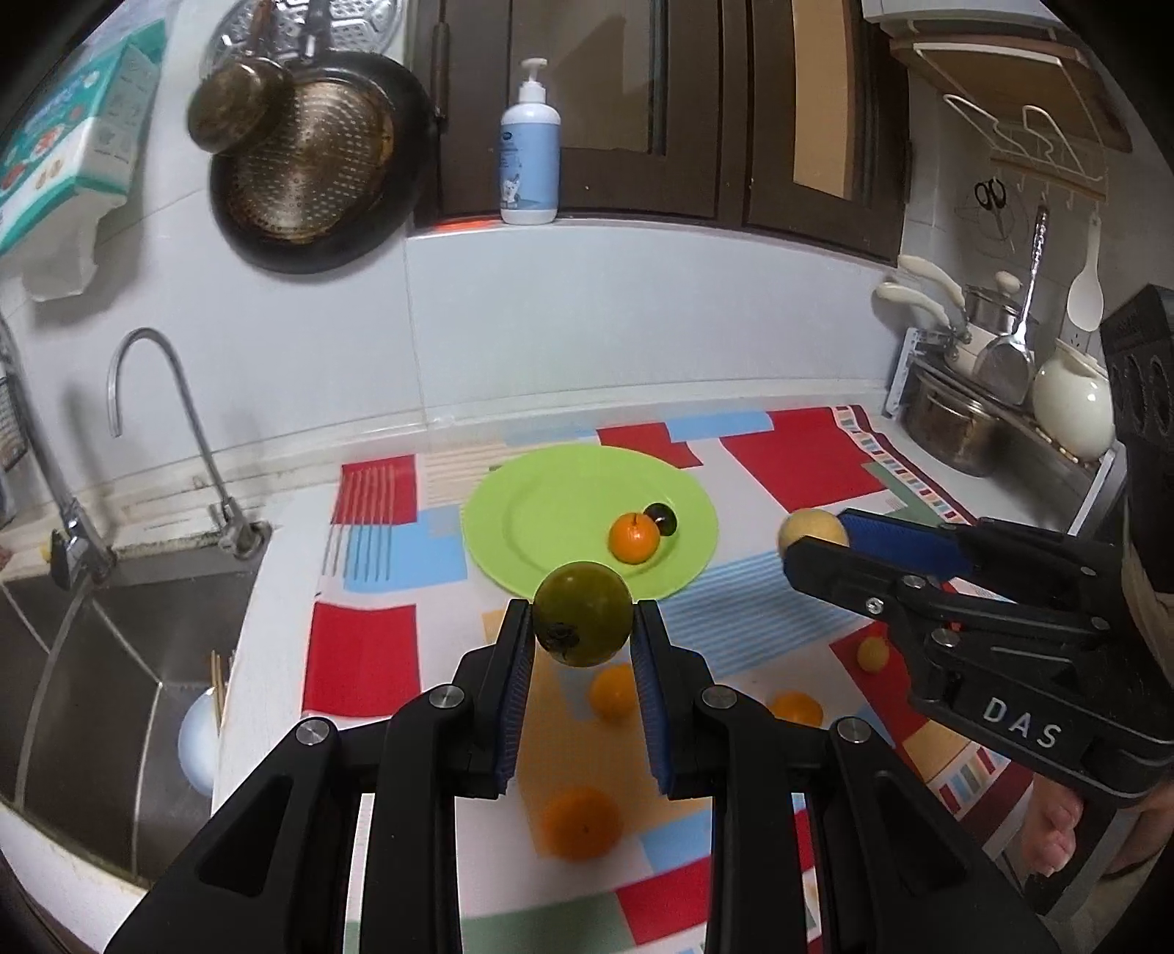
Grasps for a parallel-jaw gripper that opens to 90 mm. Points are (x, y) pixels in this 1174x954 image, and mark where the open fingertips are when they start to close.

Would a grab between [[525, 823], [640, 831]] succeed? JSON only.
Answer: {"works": true}

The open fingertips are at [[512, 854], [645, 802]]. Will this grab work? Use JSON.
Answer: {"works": true}

